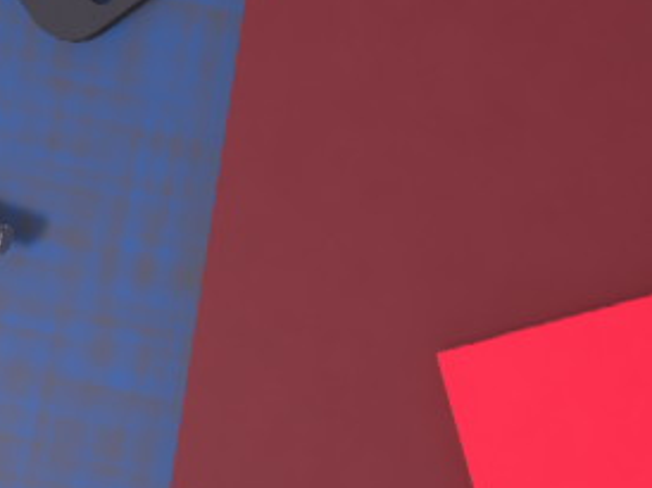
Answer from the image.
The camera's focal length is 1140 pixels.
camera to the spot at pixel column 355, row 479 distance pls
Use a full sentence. The distance from the camera to the spot at pixel column 355, row 479 is 17.7 cm.
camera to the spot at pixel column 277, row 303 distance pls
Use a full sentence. The distance from the camera to the spot at pixel column 277, row 303 is 17.8 cm.
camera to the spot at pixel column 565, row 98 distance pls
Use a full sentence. The distance from the camera to the spot at pixel column 565, row 98 is 17.1 cm.
